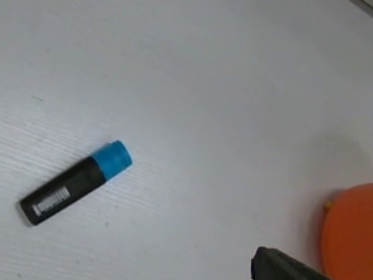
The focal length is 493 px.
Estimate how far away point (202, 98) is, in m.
0.498
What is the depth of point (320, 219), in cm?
57.8
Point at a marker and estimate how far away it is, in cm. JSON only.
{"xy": [75, 183], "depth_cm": 41.1}
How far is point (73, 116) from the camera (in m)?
0.428
